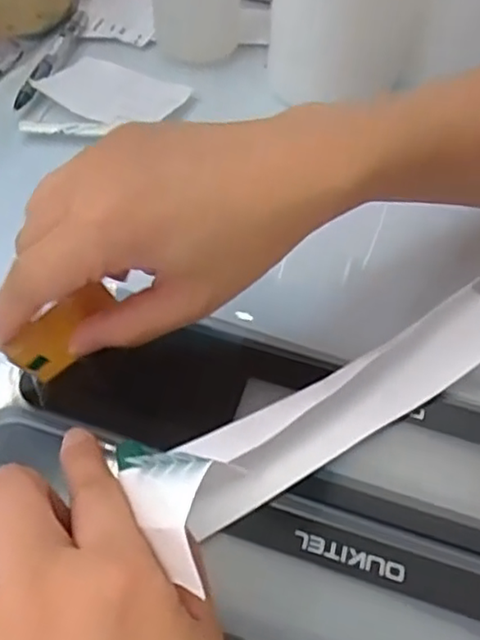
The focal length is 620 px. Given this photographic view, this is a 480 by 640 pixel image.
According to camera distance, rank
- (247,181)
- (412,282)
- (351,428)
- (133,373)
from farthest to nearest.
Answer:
1. (412,282)
2. (133,373)
3. (351,428)
4. (247,181)

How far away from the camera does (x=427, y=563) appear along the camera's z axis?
9.71 inches

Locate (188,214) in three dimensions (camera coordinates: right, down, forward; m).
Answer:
(-0.018, -0.038, 0.220)

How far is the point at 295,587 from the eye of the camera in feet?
0.796

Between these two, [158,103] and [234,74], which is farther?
[234,74]

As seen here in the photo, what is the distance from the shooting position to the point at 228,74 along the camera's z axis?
0.495m

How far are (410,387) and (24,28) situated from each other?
42.1 centimetres

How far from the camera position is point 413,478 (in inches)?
10.59

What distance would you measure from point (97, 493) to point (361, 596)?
0.348ft

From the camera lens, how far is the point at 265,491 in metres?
0.259

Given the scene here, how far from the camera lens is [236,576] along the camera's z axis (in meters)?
0.242

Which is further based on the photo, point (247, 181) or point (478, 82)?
point (478, 82)

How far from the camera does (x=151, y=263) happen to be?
22.4 centimetres

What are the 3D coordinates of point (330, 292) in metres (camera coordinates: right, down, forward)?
(0.060, -0.019, 0.418)

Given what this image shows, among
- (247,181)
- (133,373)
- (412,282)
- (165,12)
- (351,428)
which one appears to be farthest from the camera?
(165,12)

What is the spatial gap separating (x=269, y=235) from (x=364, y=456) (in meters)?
0.106

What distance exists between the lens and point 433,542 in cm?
25.3

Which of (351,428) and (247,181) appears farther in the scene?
(351,428)

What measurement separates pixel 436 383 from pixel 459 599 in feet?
0.289

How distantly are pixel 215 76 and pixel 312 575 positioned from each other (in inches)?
15.33

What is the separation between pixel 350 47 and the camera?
2.031 feet

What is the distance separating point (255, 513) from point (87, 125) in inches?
11.58

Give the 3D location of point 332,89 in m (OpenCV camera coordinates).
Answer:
(0.104, -0.261, 0.688)
